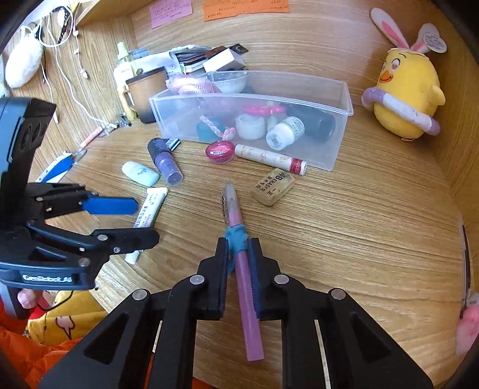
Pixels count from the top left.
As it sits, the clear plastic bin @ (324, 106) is 7.4 cm tall.
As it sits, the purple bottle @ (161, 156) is 2.7 cm tall.
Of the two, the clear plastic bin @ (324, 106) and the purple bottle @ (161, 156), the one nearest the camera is the clear plastic bin.
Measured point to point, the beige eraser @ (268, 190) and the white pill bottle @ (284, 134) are 6.6 cm apart.
